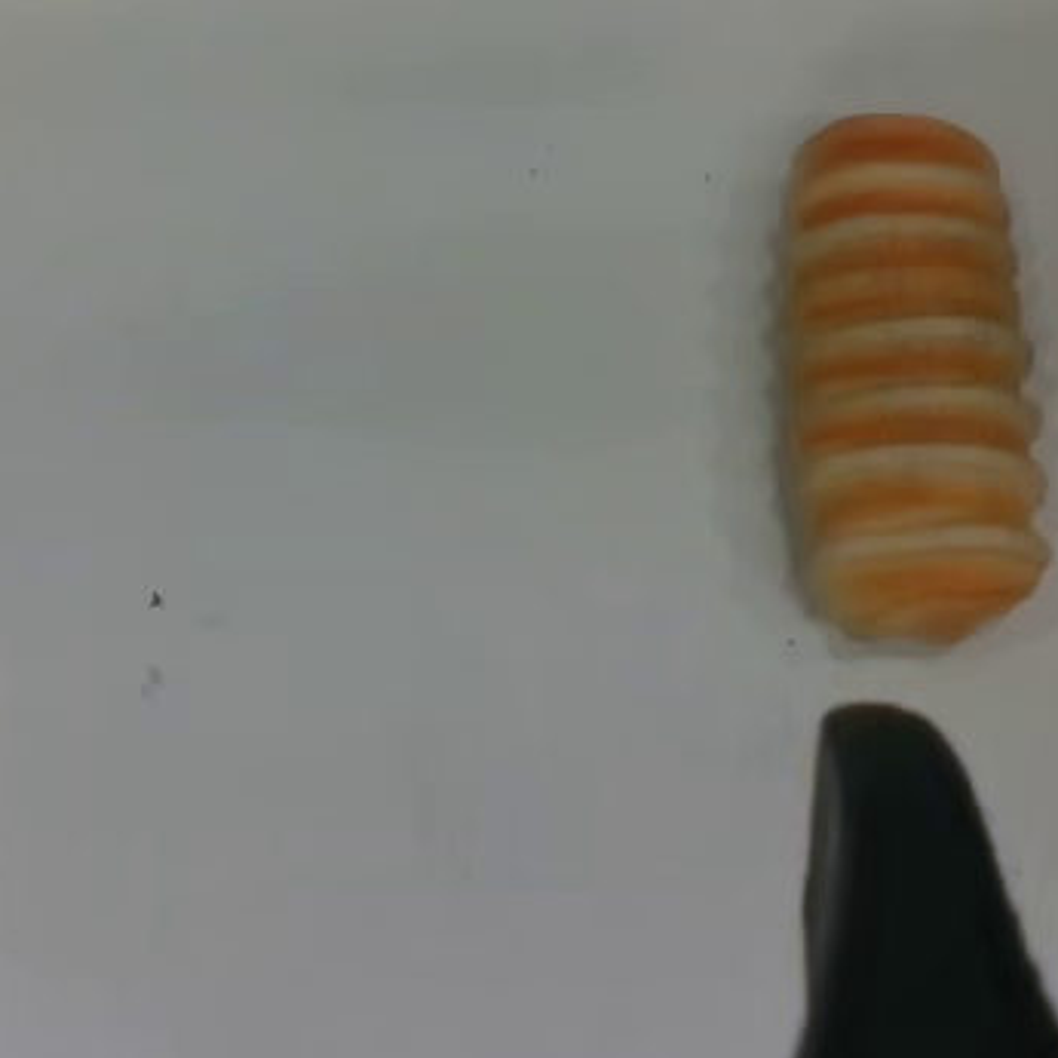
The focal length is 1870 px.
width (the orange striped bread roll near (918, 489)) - 6.0 cm
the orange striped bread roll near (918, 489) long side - 14.2 cm
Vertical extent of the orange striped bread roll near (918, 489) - 4.0 cm
